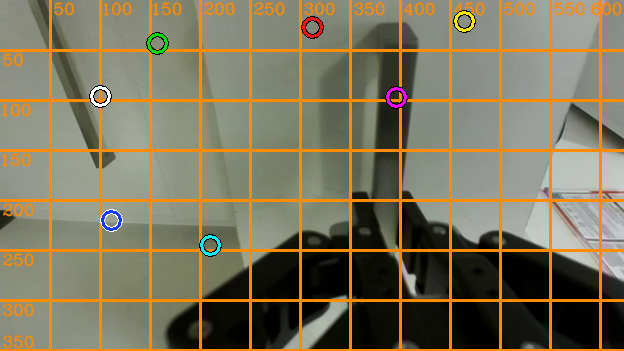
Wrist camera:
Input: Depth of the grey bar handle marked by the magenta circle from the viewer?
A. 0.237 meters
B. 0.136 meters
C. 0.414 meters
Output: B
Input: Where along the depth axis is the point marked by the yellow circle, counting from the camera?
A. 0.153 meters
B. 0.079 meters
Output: A
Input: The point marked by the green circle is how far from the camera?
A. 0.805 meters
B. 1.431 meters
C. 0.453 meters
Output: C
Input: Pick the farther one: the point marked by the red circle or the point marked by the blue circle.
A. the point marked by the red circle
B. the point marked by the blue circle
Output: B
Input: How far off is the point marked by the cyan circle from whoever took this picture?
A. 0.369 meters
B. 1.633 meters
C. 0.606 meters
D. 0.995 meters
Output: C
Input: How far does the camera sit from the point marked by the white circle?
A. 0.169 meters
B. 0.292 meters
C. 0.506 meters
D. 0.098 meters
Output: C
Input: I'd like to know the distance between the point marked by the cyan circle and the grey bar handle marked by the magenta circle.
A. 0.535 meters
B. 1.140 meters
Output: A
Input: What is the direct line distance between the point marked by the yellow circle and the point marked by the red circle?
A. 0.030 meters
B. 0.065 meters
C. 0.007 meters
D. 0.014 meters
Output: B
